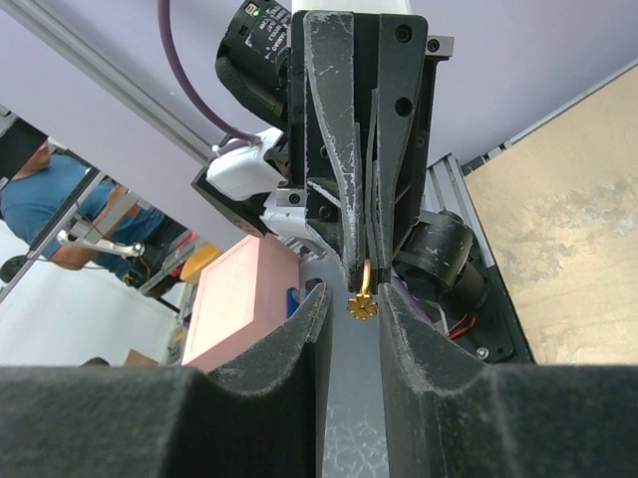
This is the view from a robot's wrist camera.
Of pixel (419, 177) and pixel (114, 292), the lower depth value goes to pixel (419, 177).
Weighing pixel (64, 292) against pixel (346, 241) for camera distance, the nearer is pixel (346, 241).
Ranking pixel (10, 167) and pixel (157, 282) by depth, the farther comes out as pixel (157, 282).
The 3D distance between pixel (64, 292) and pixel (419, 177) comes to 264cm.
